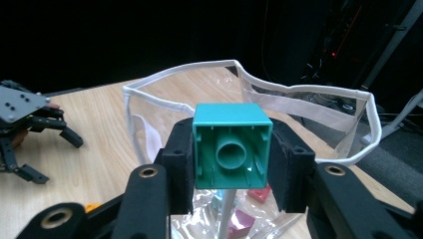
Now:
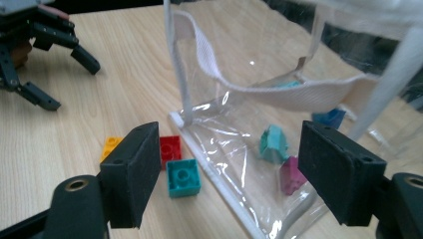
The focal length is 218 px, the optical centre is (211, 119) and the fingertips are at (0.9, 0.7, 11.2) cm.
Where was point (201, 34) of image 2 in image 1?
[150, 129]
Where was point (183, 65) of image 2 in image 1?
[140, 148]
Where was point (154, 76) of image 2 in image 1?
[127, 145]
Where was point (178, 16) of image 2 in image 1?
[135, 116]
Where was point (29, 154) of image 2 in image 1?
[20, 225]
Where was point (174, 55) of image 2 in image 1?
[134, 142]
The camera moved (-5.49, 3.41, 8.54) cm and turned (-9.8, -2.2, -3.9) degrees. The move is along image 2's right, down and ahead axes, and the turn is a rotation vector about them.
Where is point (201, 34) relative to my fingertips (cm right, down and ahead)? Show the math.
In image 1: (150, 129)
Lens distortion: small
Corrected for the turn = (150, 129) rotated by (9.8, 2.2, 3.9) degrees = (159, 88)
Parallax in y = 88 - 34 = 54 px
Pixels from centre = 88 - 119 = -31 px
Depth = (focal length * move down - pixels from centre * move ahead) / parallax = (218 * 3.41 - (-31) * 8.54) / 54 = (743.38 - (-264.74)) / 54 = 1008.12 / 54 = 18.7 cm
Right of the camera = (x - centre x) * depth / focal length = (201 - 211) * 18.7 / 218 = -0.9 cm
Down from the camera = (y - centre y) * depth / focal length = (34 - 119) * 18.7 / 218 = -7.3 cm
Offset = (right, down, depth) - fingertips = (-0.9, -7.3, 18.7) - (0.9, 0.7, 11.2) = (-1.8, -8.0, 7.5) cm
Between the fingers? no
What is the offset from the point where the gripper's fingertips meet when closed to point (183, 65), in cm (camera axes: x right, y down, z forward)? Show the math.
In image 1: (140, 148)
Lens distortion: small
Corrected for the turn = (140, 148) rotated by (9.8, 2.2, 3.9) degrees = (149, 106)
Parallax in y = 106 - 65 = 41 px
Pixels from centre = 106 - 119 = -13 px
Depth = (focal length * move down - pixels from centre * move ahead) / parallax = (218 * 3.41 - (-13) * 8.54) / 41 = (743.38 - (-111.02)) / 41 = 854.4 / 41 = 20.8 cm
Right of the camera = (x - centre x) * depth / focal length = (183 - 211) * 20.8 / 218 = -2.7 cm
Down from the camera = (y - centre y) * depth / focal length = (65 - 119) * 20.8 / 218 = -5.2 cm
Offset = (right, down, depth) - fingertips = (-2.7, -5.2, 20.8) - (0.9, 0.7, 11.2) = (-3.6, -5.9, 9.6) cm
Between the fingers? no
